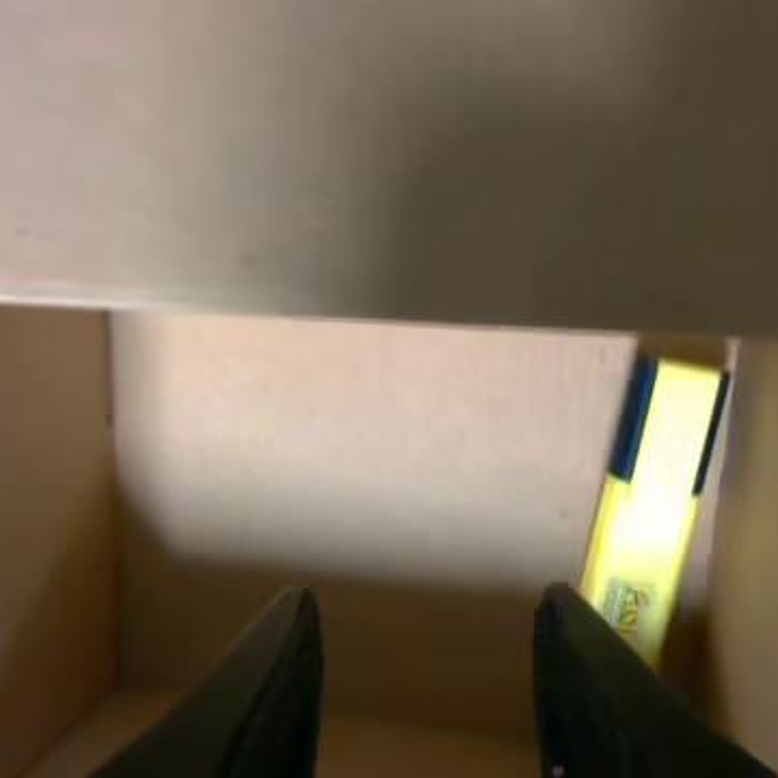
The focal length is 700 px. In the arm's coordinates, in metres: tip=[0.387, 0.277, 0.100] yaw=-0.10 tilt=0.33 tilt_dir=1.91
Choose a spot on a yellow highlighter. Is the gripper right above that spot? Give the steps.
Yellow highlighter: at (668, 431)
Spot straight below the gripper: (479, 458)
Error right in the picture: about 0.050 m
Error up in the picture: about 0.011 m
Picture right, in the arm's axes = (cos(yaw), sin(yaw)) = (cos(-0.10), sin(-0.10)) = (0.995, -0.100)
Picture up, in the arm's axes = (-sin(yaw), cos(yaw)) = (0.100, 0.995)
Move = error right * picture right + error up * picture up = 0.050 * (0.995, -0.100) + 0.011 * (0.100, 0.995) = (0.051, 0.006) m
New position = tip + move = (0.387, 0.277) + (0.051, 0.006) = (0.438, 0.283) m
Length of the move = sqrt(0.051^2 + 0.006^2) = 0.051 m
Lined up (within 0.02 m)? 0.051 >= 0.02, so no
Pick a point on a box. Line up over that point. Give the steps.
Box: at (48, 483)
Spot straight below the gripper: (479, 458)
Error right in the picture: about -0.113 m
Error up in the picture: about -0.004 m
Picture right, in the arm's axes = (cos(yaw), sin(yaw)) = (cos(-0.10), sin(-0.10)) = (0.995, -0.100)
Picture up, in the arm's axes = (-sin(yaw), cos(yaw)) = (0.100, 0.995)
Move = error right * picture right + error up * picture up = -0.113 * (0.995, -0.100) + (-0.004) * (0.100, 0.995) = (-0.113, 0.007) m
New position = tip + move = (0.387, 0.277) + (-0.113, 0.007) = (0.274, 0.284) m
Length of the move = sqrt((-0.113)^2 + 0.007^2) = 0.113 m
Already lined up (within 0.02 m)? 0.113 >= 0.02, so no
